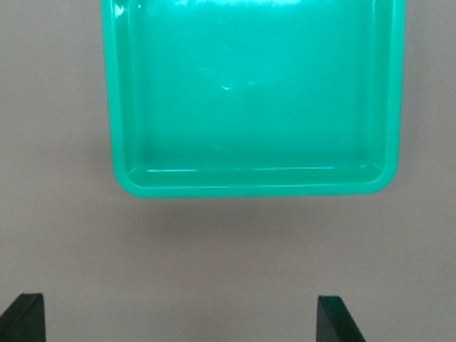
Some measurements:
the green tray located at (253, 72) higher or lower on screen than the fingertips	Higher
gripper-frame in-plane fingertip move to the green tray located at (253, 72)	Right 6 cm; up 10 cm
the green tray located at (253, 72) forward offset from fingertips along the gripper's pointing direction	40 cm
